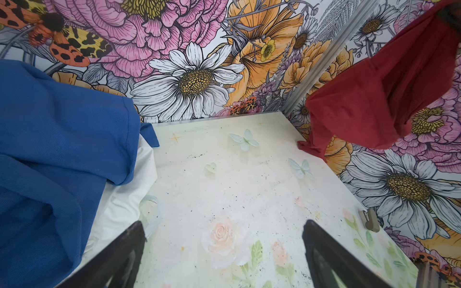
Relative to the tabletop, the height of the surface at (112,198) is 0.034 metres.
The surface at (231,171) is 0.000 metres above the tabletop.
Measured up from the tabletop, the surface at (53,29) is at 0.205 metres.
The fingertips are 0.282 metres off the tabletop.
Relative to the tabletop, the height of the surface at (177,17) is 0.266 metres.
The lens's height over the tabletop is 0.378 metres.
